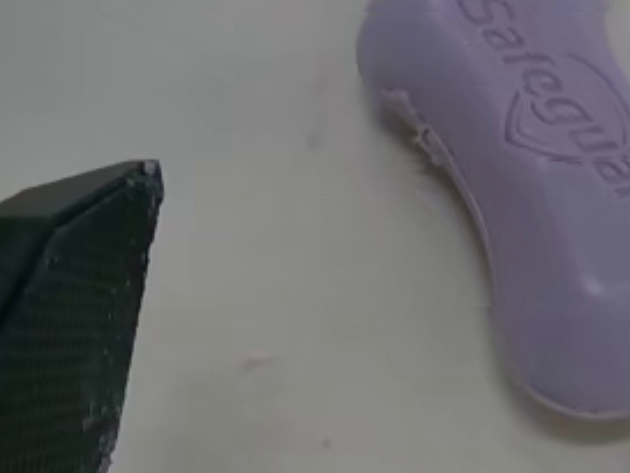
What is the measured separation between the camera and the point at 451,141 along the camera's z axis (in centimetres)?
15.5

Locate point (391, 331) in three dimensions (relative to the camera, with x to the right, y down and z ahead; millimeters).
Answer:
(13, 15, 150)

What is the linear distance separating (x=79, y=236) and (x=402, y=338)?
79 mm

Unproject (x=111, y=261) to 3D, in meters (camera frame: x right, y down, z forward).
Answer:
(-0.019, 0.002, 0.090)

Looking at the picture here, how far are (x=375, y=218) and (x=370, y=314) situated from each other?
0.061 ft

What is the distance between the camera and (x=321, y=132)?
0.547ft

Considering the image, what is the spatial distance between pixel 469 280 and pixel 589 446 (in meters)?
0.033

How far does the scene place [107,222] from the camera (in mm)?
88

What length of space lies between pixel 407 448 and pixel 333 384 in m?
0.015

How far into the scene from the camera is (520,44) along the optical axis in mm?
156

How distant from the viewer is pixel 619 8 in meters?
0.183

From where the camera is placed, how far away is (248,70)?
0.568 ft

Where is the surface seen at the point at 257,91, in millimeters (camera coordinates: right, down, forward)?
(-11, -28, 170)

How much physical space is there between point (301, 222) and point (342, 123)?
2.2cm

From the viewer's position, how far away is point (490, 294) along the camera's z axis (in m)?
0.155

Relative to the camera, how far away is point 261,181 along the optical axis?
16.1cm

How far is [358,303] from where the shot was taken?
152 mm

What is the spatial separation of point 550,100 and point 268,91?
0.053m
